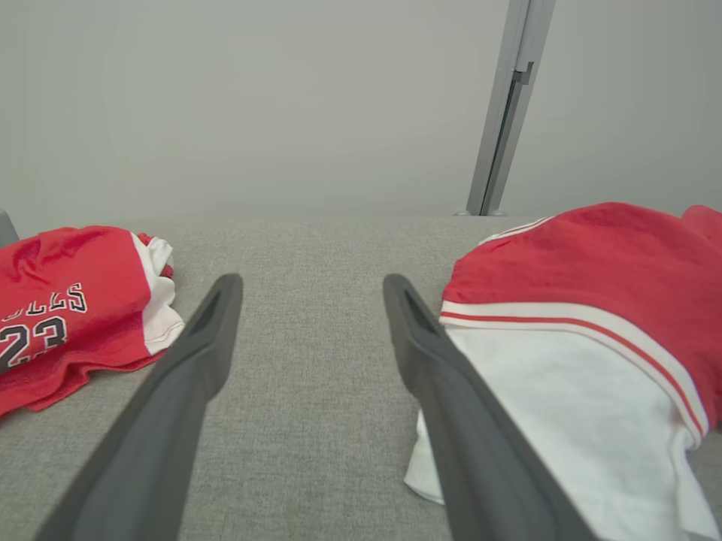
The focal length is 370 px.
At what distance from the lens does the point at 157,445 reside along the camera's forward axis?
0.06 metres

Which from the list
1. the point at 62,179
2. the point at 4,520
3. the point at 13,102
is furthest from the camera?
the point at 62,179

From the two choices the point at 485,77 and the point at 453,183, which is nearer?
the point at 485,77

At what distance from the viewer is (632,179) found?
71.8 cm

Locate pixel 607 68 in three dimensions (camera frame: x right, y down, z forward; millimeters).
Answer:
(395, -327, 608)

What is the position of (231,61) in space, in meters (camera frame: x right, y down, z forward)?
(-0.209, -0.338, 0.563)

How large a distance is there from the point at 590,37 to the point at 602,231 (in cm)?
53.0

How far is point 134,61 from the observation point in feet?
1.80

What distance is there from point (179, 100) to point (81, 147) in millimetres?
219

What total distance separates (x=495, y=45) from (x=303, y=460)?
646 mm

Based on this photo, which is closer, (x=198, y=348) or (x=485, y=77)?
(x=198, y=348)

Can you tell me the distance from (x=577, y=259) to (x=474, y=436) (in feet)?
0.65

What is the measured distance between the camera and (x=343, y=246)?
1.144 feet

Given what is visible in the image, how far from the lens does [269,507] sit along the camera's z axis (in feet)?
0.52

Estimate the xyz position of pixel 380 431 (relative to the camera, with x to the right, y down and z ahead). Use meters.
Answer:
(0.010, 0.082, 0.189)

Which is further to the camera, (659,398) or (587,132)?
(587,132)

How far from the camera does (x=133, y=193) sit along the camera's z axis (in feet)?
2.21

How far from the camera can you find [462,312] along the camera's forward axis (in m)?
0.25

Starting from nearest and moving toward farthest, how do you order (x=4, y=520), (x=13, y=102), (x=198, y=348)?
(x=198, y=348), (x=4, y=520), (x=13, y=102)

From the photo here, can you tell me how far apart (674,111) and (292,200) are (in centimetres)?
68.3

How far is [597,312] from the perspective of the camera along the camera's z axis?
0.20 metres

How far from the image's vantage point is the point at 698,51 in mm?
598

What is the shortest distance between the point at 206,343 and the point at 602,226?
9.59 inches
